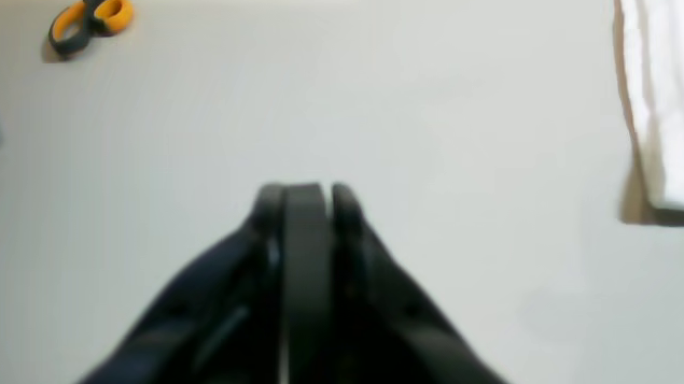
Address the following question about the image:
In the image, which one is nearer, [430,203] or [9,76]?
[430,203]

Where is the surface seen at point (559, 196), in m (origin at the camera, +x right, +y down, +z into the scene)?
(0.093, 0.003, 0.261)

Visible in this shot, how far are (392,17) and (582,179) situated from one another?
0.189m

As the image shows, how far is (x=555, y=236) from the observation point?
0.807 feet

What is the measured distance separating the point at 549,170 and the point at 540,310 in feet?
0.251

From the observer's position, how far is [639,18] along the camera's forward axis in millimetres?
333

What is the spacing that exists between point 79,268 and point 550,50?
28.1 cm

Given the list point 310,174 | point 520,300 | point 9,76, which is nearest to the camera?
point 520,300

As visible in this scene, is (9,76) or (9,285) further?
(9,76)

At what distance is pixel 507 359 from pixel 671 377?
0.051 m

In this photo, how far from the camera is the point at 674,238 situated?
0.230 metres

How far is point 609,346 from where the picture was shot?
0.675 ft

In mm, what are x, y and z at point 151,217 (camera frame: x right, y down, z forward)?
(-107, 15, 321)

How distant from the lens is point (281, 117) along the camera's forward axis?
1.172ft

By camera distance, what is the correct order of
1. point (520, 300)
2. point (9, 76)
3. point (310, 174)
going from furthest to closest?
point (9, 76), point (310, 174), point (520, 300)

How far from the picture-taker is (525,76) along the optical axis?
12.75 inches

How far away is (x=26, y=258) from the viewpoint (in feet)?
1.049

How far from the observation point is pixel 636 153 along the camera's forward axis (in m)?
0.268

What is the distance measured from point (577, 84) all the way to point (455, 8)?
0.367 feet

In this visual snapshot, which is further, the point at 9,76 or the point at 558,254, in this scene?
the point at 9,76

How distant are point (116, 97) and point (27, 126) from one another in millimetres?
73

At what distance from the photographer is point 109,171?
361 millimetres

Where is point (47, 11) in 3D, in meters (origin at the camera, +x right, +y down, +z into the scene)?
(-0.288, -0.176, 0.572)
